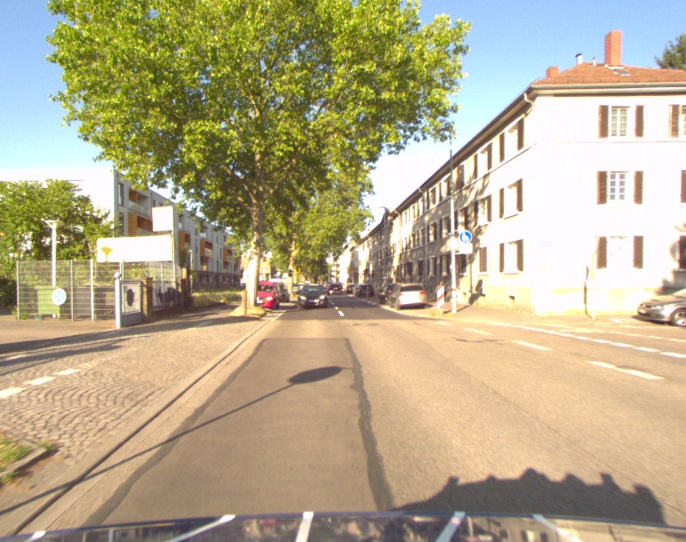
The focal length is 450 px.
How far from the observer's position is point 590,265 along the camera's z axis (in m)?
20.4

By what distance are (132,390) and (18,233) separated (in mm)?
18171

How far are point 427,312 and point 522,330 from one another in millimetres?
8269

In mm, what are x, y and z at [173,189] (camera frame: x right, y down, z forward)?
(-7077, -3350, 18160)

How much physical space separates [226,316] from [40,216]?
33.8 feet

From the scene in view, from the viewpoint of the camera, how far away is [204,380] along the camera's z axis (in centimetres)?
740

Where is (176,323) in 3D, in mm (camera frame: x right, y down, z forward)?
(-6267, 1964, 16156)

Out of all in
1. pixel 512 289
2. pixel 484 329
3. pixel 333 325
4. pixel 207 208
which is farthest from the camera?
pixel 207 208

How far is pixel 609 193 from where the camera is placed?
66.7ft

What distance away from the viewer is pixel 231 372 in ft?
26.4

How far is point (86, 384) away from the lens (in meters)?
6.66

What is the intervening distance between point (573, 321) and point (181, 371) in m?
15.5

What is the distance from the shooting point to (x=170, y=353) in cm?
999

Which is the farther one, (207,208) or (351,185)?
(351,185)

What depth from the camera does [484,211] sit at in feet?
88.8

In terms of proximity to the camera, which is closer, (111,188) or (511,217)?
(511,217)

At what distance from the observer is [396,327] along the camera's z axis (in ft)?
52.0

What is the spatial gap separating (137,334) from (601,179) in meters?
19.7

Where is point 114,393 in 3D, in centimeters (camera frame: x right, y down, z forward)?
(-334, 179, 618)

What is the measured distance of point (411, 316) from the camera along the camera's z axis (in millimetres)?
21540

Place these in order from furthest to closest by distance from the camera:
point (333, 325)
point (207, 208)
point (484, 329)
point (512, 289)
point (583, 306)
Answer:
1. point (207, 208)
2. point (512, 289)
3. point (583, 306)
4. point (333, 325)
5. point (484, 329)

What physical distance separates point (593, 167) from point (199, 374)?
1937cm

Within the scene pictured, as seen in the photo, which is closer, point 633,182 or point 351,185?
point 633,182
